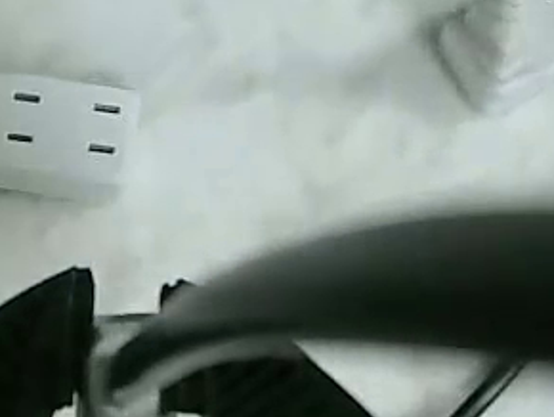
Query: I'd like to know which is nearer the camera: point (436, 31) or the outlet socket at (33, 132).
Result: The outlet socket at (33, 132).
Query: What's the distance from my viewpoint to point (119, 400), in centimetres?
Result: 12.4 cm.
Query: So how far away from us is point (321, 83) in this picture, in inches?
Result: 10.3 in.
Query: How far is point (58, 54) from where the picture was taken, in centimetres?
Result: 25.2 cm.
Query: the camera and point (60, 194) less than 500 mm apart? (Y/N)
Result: Y.
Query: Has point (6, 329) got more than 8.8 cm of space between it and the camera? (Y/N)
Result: Y.
